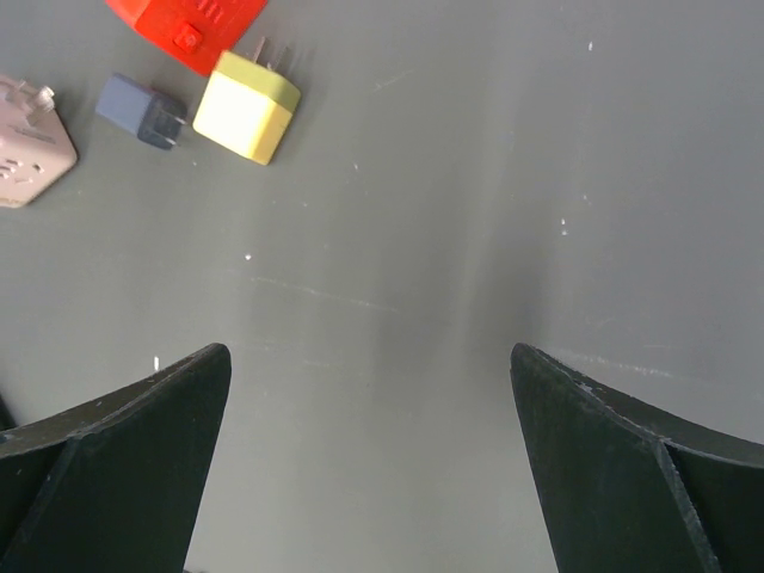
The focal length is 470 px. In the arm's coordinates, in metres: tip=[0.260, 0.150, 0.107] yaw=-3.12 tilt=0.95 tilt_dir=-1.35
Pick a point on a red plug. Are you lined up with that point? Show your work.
Red plug: at (195, 30)
Going straight down, the gripper lands at: (422, 337)
Offset right in the image ≈ -0.115 m
Offset up in the image ≈ 0.160 m
Image right, in the arm's axes = (cos(yaw), sin(yaw)) = (cos(-3.12), sin(-3.12)) = (-1.000, -0.022)
Image up, in the arm's axes = (-sin(yaw), cos(yaw)) = (0.022, -1.000)
Move = offset right · image right + offset up · image up = -0.115 · (-1.000, -0.022) + 0.160 · (0.022, -1.000) = (0.119, -0.157) m
Target = tip + move = (0.260, 0.150) + (0.119, -0.157) = (0.379, -0.007) m
Length of the move = √(0.119² + (-0.157)²) = 0.197 m
Lined up (within 0.02 m)? 0.197 ≥ 0.02, so no
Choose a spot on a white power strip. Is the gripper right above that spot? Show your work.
White power strip: at (38, 152)
Going straight down, the gripper lands at: (422, 337)
Offset right in the image ≈ -0.224 m
Offset up in the image ≈ 0.106 m
Image right, in the arm's axes = (cos(yaw), sin(yaw)) = (cos(-3.12), sin(-3.12)) = (-1.000, -0.022)
Image up, in the arm's axes = (-sin(yaw), cos(yaw)) = (0.022, -1.000)
Move = offset right · image right + offset up · image up = -0.224 · (-1.000, -0.022) + 0.106 · (0.022, -1.000) = (0.226, -0.101) m
Target = tip + move = (0.260, 0.150) + (0.226, -0.101) = (0.486, 0.049) m
Length of the move = √(0.226² + (-0.101)²) = 0.248 m
Lined up (within 0.02 m)? 0.248 ≥ 0.02, so no
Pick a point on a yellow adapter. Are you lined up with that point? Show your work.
Yellow adapter: at (247, 106)
Going straight down, the gripper lands at: (422, 337)
Offset right in the image ≈ -0.085 m
Offset up in the image ≈ 0.118 m
Image right, in the arm's axes = (cos(yaw), sin(yaw)) = (cos(-3.12), sin(-3.12)) = (-1.000, -0.022)
Image up, in the arm's axes = (-sin(yaw), cos(yaw)) = (0.022, -1.000)
Move = offset right · image right + offset up · image up = -0.085 · (-1.000, -0.022) + 0.118 · (0.022, -1.000) = (0.088, -0.116) m
Target = tip + move = (0.260, 0.150) + (0.088, -0.116) = (0.348, 0.034) m
Length of the move = √(0.088² + (-0.116)²) = 0.146 m
Lined up (within 0.02 m)? 0.146 ≥ 0.02, so no
